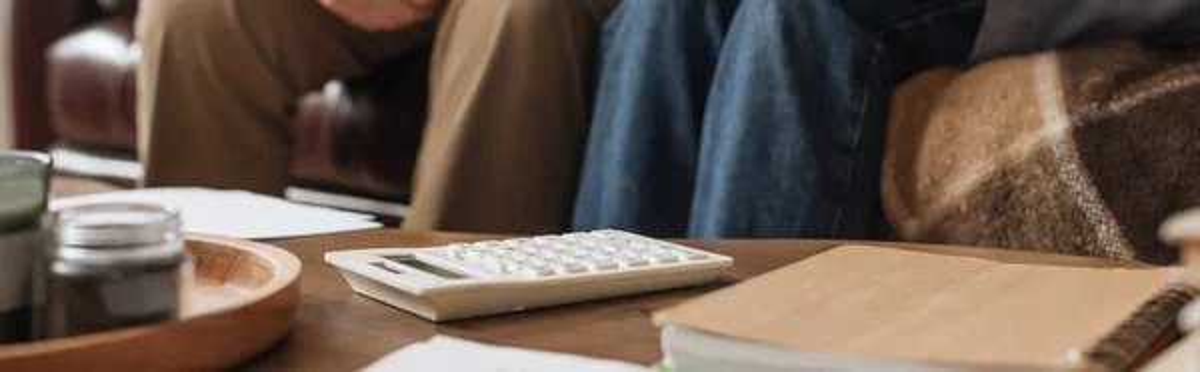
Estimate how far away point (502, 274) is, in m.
0.649
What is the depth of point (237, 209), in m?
0.911
